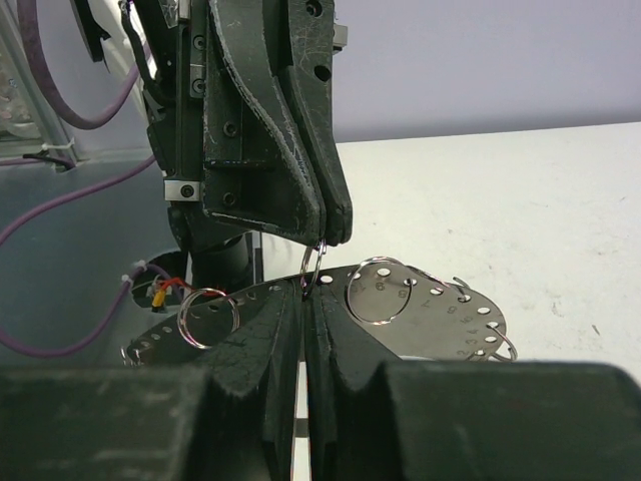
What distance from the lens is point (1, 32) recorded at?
0.530m

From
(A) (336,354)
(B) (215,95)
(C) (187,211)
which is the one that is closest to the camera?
(A) (336,354)

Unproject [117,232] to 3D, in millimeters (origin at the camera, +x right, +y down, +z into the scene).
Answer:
(-266, -10, 562)

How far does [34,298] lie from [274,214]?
1.498ft

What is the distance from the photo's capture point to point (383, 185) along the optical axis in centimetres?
63.3

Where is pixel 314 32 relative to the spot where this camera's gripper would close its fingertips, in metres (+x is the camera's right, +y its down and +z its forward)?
(0.004, -0.106, 0.033)

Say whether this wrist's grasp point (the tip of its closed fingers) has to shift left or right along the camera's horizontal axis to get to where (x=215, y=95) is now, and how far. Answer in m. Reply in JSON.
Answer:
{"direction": "left", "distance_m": 0.037}

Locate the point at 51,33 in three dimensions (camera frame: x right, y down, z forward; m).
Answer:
(-0.352, -0.271, 0.555)

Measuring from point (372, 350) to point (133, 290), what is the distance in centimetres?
46.0

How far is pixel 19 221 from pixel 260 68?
0.560m

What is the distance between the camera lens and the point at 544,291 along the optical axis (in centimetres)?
49.7

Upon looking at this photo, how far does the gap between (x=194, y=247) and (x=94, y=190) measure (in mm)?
305

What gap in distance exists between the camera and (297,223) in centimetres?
14.1

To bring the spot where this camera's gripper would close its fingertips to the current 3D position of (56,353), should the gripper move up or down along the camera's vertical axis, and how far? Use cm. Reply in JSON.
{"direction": "down", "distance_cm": 9.6}

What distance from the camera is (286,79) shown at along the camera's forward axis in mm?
171

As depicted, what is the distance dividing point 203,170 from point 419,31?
55.0cm

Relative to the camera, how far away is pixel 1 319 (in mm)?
464

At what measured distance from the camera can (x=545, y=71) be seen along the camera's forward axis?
694 mm

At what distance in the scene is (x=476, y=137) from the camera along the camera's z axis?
0.729 metres

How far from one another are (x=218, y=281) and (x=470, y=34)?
1.655 feet

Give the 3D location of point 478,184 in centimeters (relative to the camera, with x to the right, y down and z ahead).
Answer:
(22.9, -8.1, 63.7)

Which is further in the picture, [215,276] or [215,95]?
[215,276]

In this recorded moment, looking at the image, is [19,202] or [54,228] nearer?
[54,228]

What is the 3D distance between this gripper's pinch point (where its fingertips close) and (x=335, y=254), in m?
0.387

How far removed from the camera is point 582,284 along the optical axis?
506 mm

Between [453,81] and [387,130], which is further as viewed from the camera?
[387,130]

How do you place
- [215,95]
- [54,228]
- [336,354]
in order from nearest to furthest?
1. [336,354]
2. [215,95]
3. [54,228]
